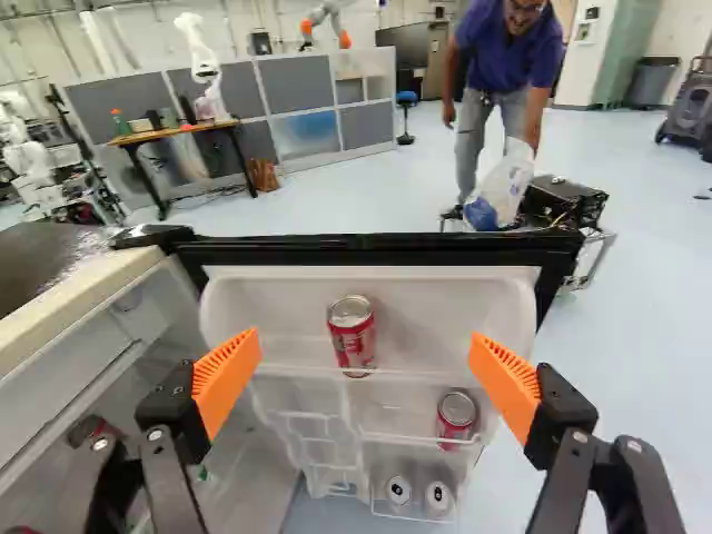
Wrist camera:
The point at (230, 178) is at a depth of 3.00 metres.
The point at (275, 86) is at a depth of 2.90 metres.
Seen from the camera, the point at (197, 285) lies at a depth of 0.36 metres.
